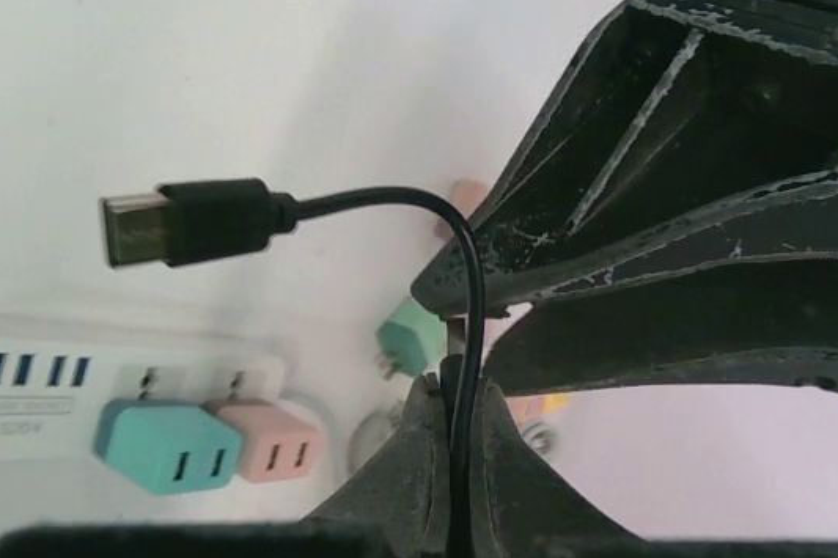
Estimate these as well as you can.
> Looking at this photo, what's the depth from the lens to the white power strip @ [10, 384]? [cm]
About 25.1cm.
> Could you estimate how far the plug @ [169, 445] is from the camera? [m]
The depth is 0.264m.
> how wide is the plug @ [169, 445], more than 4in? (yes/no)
No.
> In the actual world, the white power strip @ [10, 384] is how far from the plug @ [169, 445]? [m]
Looks like 0.061m.
